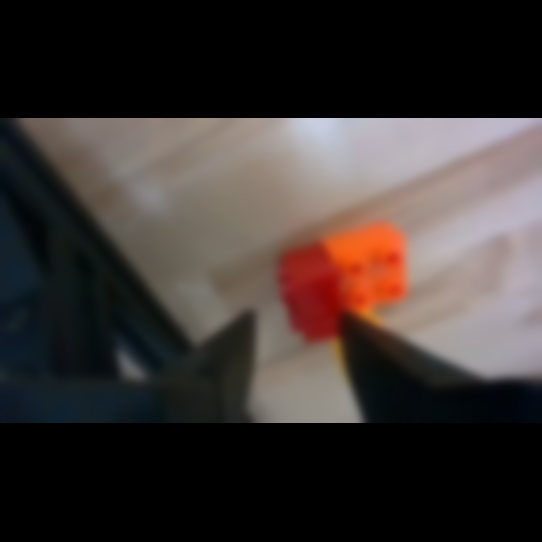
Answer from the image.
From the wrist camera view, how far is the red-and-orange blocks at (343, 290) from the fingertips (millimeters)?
The distance separating the red-and-orange blocks at (343, 290) from the fingertips is 27 mm.
